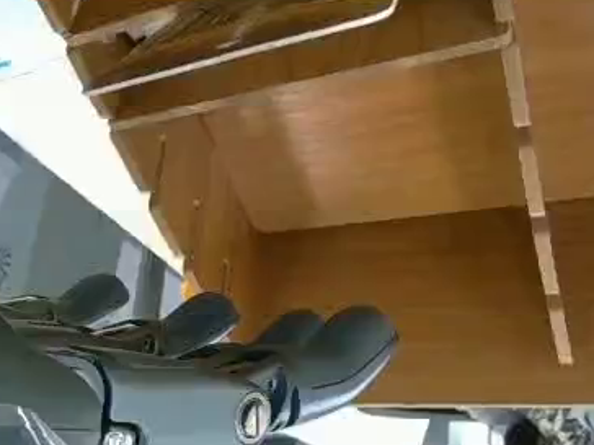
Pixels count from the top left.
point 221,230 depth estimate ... 234 mm
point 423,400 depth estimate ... 219 mm
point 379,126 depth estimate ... 222 mm
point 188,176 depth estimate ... 217 mm
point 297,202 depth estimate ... 248 mm
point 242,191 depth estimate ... 249 mm
